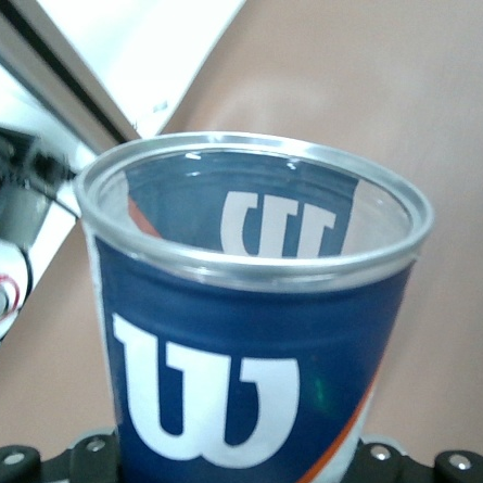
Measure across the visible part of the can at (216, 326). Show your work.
Actual span ≈ 6.2 cm
Opposite edges: (101, 326), (392, 326)
Span in pixels = 392 - 101 = 291 px
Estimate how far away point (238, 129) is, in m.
0.451
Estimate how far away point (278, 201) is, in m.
0.136
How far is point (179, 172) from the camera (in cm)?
12.6
